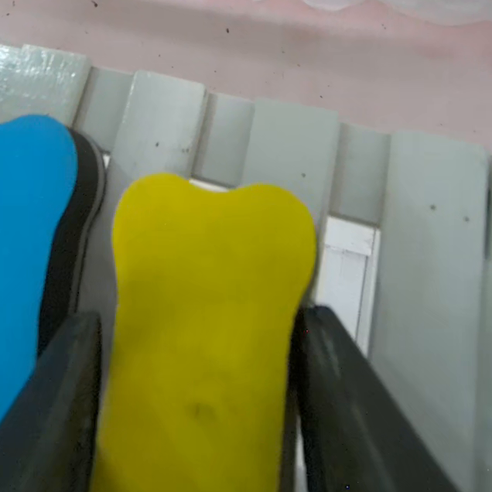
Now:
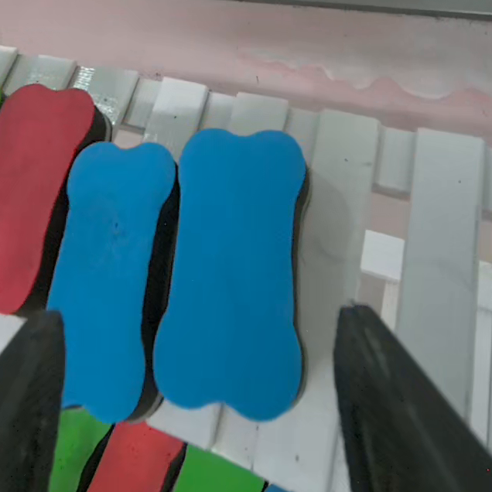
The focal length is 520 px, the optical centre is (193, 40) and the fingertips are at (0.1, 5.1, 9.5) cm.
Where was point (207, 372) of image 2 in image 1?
out of view
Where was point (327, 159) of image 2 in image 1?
[134, 143]
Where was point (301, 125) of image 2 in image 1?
[105, 93]
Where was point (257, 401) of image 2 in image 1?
out of view
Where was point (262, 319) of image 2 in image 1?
out of view
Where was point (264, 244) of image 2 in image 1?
[7, 291]
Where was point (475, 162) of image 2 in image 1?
[326, 149]
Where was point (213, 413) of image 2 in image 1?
out of view
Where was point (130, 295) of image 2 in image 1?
out of view
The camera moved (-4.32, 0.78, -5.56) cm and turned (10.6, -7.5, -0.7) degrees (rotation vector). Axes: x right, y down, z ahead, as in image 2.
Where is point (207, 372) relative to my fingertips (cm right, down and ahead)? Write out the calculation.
Match in image 1: out of view, so can't triangulate
Estimated depth ≈ 13.4 cm
Right of the camera ≈ 0.4 cm
Down from the camera ≈ 8.0 cm
From the fingertips = (right, down, depth) - fingertips = (0.4, 8.0, 13.4) - (0.1, 5.1, 9.5) = (0.3, 2.9, 3.9) cm
Between the fingers? no
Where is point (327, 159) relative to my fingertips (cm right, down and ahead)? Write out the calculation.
Match in image 1: (134, 143)
Lens distortion: small
Without the rotation = (134, 143) rotated by (-10.6, 7.5, 0.7) degrees = (199, 247)
Shift in x = 199 - 327 = -128 px
Pixels from centre = 199 - 193 = 6 px
Depth = (focal length × move right - pixels from centre × move ahead) / shift = (520 × (-4.32) - 6 × (-5.56)) / (-128) = (-2246.4 - (-33.36)) / (-128) = -2213.04 / (-128) = 17.3 cm
Right of the camera ≈ 4.5 cm
Down from the camera ≈ 3.7 cm
From the fingertips = (right, down, depth) - fingertips = (4.5, 3.7, 17.3) - (0.1, 5.1, 9.5) = (4.4, -1.4, 7.8) cm
Between the fingers? no
